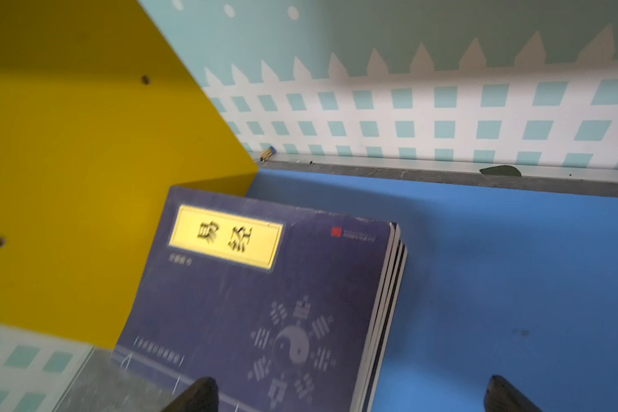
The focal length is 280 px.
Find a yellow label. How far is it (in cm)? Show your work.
Location: (242, 240)
Opposite edges: (220, 257), (230, 214)
Span in pixels = √((230 - 220)² + (257 - 214)²) = 44 px
Physical span ≈ 3.1 cm
Depth = focal length × physical span / span in pixels = 280 × 3.1 / 44 = 19.7 cm
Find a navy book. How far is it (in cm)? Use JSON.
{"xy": [264, 304], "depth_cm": 18.7}
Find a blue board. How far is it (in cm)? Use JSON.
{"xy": [596, 298], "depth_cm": 17.6}
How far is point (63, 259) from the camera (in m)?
0.174
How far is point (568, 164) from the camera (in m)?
0.404
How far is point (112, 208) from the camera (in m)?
0.195
